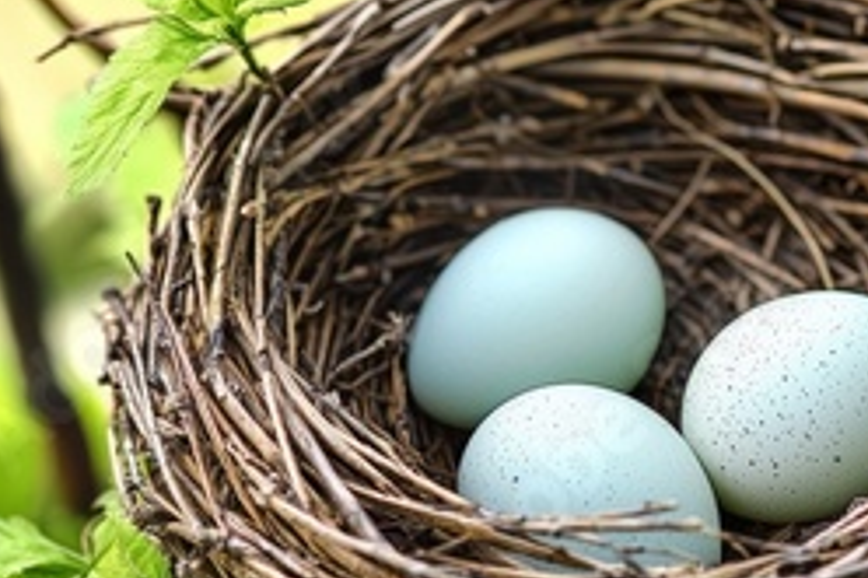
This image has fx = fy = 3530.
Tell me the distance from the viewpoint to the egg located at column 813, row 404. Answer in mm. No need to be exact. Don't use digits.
three hundred fifty-six millimetres

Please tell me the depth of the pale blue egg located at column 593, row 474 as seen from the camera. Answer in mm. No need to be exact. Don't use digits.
three hundred forty-five millimetres

